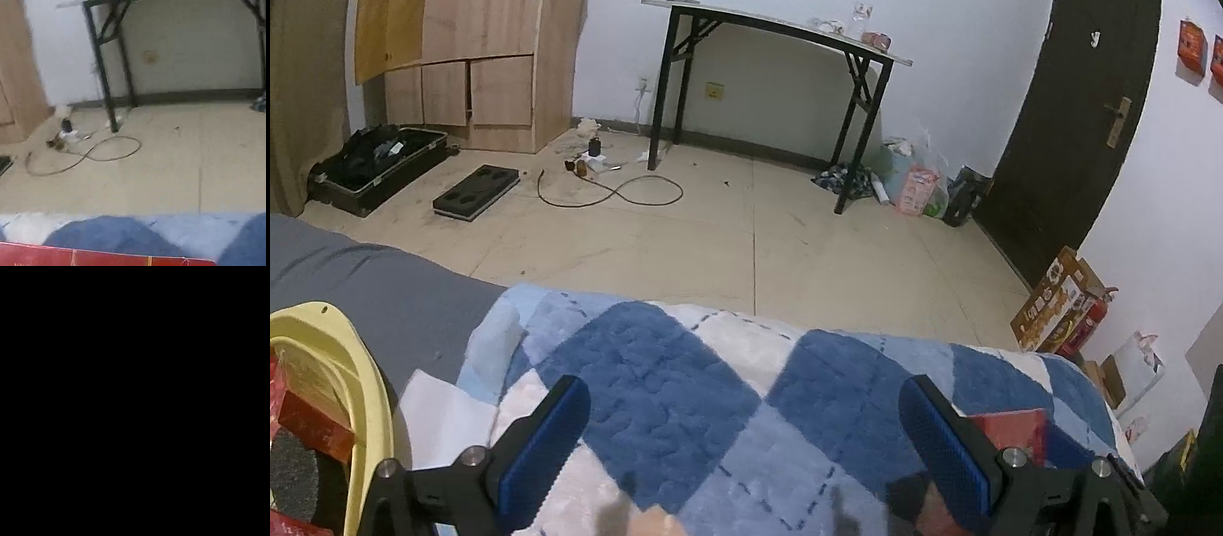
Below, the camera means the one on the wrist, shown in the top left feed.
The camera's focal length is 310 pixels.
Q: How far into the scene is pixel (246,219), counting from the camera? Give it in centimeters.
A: Roughly 23.6 cm from the viewpoint.
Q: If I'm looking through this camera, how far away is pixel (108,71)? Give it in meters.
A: Somewhere near 2.097 m.
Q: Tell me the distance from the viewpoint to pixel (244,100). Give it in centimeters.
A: Maybe 196.0 cm.
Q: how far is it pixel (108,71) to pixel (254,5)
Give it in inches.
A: Around 41.2 in, point to point.
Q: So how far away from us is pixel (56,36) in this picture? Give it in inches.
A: The depth is 79.1 in.
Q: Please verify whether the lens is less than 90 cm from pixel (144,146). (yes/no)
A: No.
